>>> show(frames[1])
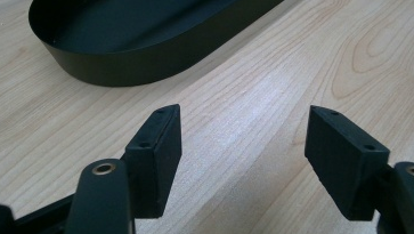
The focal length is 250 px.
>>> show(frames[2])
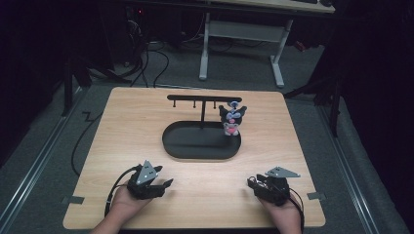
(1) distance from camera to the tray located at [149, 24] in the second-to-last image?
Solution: Roughly 215mm.
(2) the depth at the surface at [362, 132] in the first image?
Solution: Roughly 75mm.
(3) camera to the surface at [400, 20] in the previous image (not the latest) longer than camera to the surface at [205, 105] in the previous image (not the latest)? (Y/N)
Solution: Y.
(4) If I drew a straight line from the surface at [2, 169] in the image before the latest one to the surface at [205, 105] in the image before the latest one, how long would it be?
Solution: Roughly 125mm.
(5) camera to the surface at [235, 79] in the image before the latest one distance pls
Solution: Roughly 172mm.
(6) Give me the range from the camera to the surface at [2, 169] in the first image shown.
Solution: Roughly 151mm.
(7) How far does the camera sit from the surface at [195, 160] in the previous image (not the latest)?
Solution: Roughly 141mm.
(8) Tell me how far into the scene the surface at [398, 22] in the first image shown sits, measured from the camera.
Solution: Roughly 190mm.
